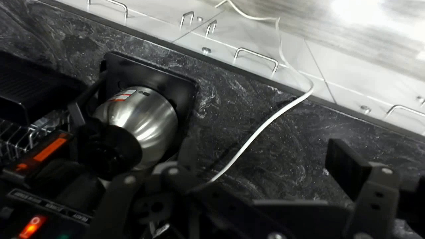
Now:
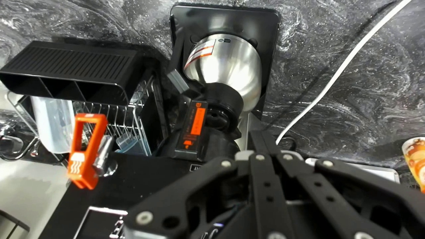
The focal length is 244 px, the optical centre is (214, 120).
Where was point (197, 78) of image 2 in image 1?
[103, 118]
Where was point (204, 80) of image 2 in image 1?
[108, 121]
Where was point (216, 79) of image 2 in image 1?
[122, 125]
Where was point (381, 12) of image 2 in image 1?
[279, 106]
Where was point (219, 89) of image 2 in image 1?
[119, 134]
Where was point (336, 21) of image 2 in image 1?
[244, 104]
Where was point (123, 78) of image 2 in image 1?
[31, 100]
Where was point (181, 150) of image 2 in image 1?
[10, 171]
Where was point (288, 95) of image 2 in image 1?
[202, 160]
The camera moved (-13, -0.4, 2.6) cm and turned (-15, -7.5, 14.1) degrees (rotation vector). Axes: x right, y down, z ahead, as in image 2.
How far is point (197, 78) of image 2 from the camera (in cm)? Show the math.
Match in image 1: (103, 118)
Lens distortion: small
With the camera's turn undone = (103, 118) rotated by (15, 7.5, -14.1) degrees = (132, 78)
Shift in x = 132 − 197 = -65 px
Pixels from centre = 132 − 214 = -82 px
Depth = (focal length × move right − pixels from centre × move ahead) / shift = (244 × (-13) − (-82) × 2.6) / (-65) = (-3172 − (-213.2)) / (-65) = -2958.8 / (-65) = 45.5 cm
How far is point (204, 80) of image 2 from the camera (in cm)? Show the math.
Match in image 1: (108, 121)
Lens distortion: small
With the camera's turn undone = (108, 121) rotated by (15, 7.5, -14.1) degrees = (138, 80)
Shift in x = 138 − 204 = -66 px
Pixels from centre = 138 − 214 = -76 px
Depth = (focal length × move right − pixels from centre × move ahead) / shift = (244 × (-13) − (-76) × 2.6) / (-66) = (-3172 − (-197.6)) / (-66) = -2974.4 / (-66) = 45.1 cm
